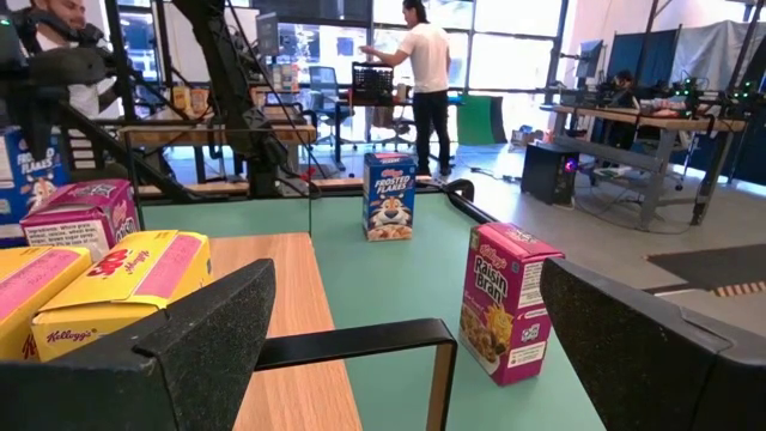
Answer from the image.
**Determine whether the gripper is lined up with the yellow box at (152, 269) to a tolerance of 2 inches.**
no

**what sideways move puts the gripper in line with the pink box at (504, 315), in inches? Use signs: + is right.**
3.6

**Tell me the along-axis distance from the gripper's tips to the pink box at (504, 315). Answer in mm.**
172

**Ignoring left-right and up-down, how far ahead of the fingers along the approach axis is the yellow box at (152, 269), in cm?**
4.1

